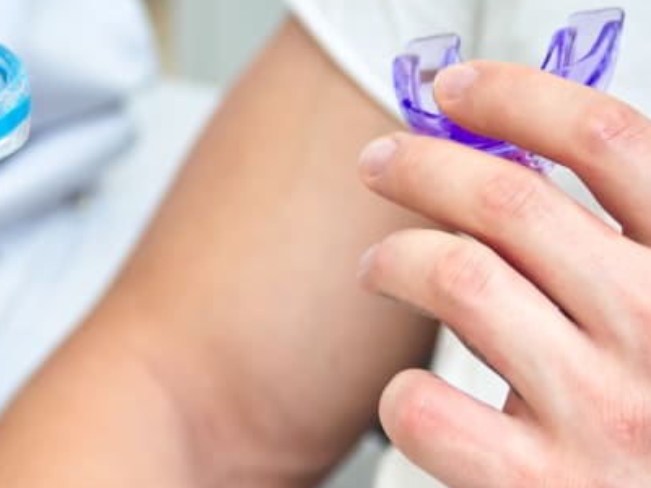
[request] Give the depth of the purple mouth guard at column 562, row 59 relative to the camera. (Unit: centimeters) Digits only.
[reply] 68.6
